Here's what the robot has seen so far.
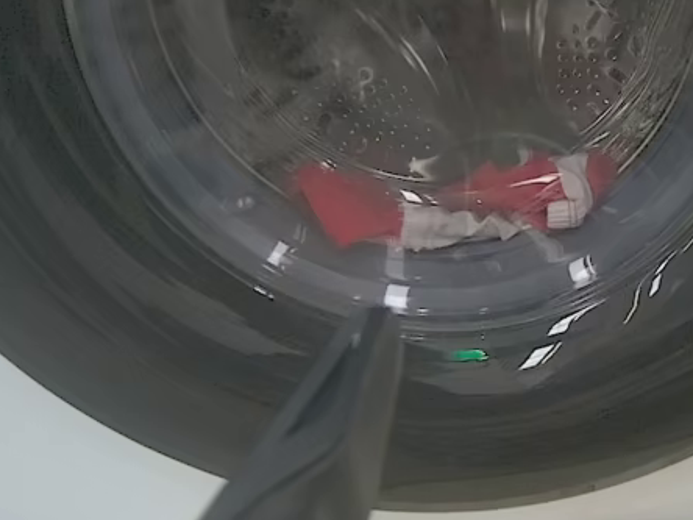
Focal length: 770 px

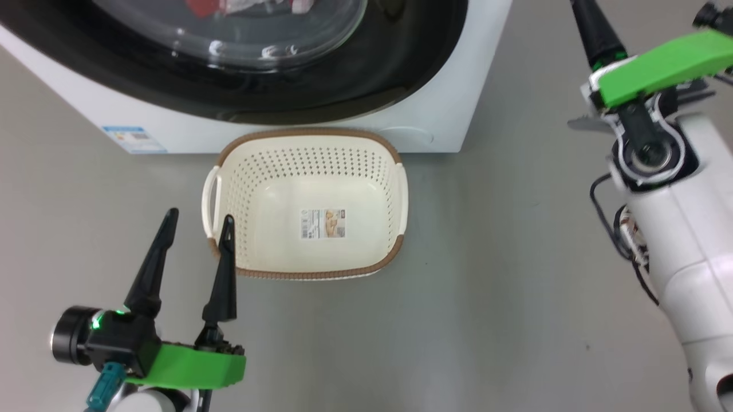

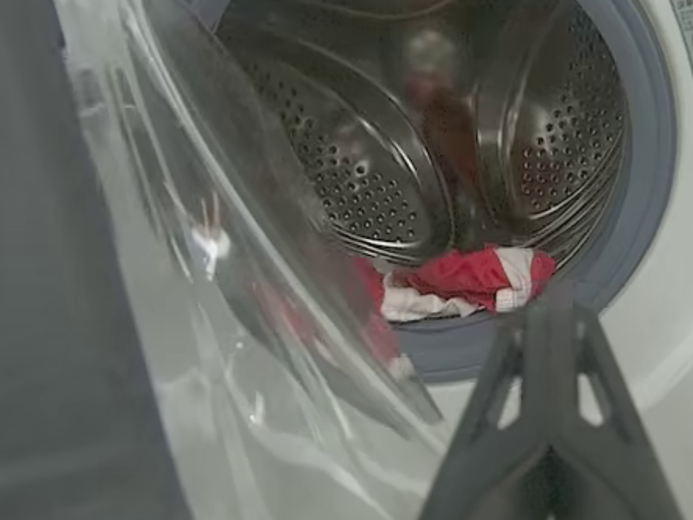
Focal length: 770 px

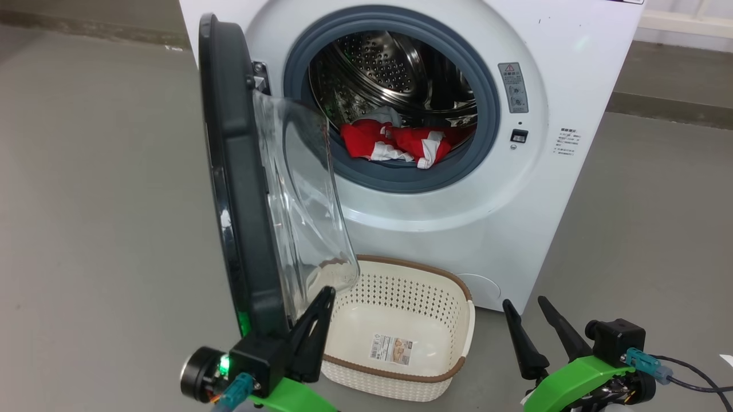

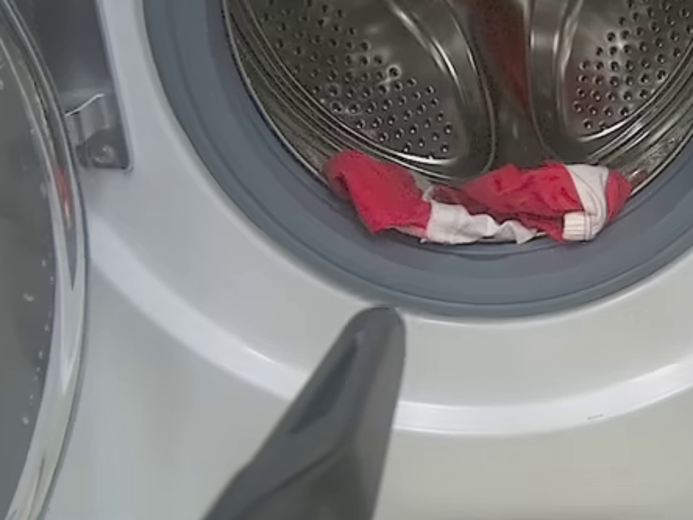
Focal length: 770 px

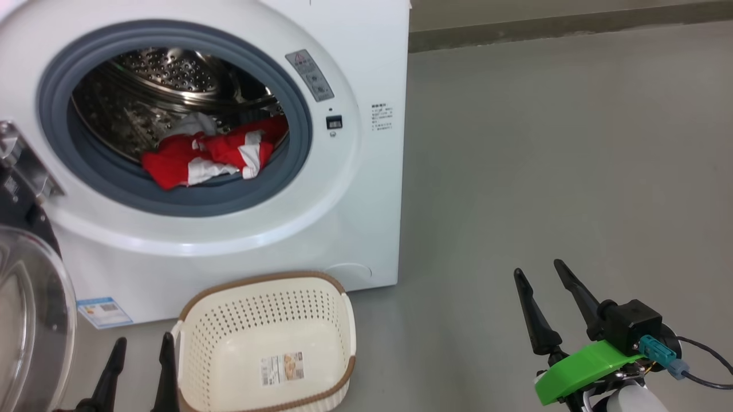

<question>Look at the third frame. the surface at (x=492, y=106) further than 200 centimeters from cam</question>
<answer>No</answer>
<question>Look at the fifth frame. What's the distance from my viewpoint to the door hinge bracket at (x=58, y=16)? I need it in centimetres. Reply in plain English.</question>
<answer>The depth of the door hinge bracket at (x=58, y=16) is 40.1 centimeters.</answer>
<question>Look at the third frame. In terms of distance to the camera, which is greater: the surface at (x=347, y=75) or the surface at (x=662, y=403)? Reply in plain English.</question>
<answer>When the surface at (x=347, y=75) and the surface at (x=662, y=403) are compared by camera distance, the farther is the surface at (x=347, y=75).</answer>
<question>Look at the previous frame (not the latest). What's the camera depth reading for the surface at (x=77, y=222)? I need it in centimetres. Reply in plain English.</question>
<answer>Relative to the camera, the surface at (x=77, y=222) sits at a depth of 27.6 centimeters.</answer>
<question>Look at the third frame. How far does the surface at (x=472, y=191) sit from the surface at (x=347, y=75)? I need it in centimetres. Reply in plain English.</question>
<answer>distance from the surface at (x=347, y=75) to the surface at (x=472, y=191) is roughly 18.2 centimeters</answer>
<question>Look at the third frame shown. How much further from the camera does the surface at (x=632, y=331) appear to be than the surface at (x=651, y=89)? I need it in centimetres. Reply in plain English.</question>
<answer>Measured from the camera, the surface at (x=632, y=331) sits behind the surface at (x=651, y=89) by 7.5 centimeters.</answer>
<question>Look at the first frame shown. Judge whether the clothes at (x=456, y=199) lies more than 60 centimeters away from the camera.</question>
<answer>No</answer>
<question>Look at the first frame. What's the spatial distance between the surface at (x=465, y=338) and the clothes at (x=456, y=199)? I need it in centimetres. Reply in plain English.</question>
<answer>Between the surface at (x=465, y=338) and the clothes at (x=456, y=199), the distance is 9.0 centimeters.</answer>
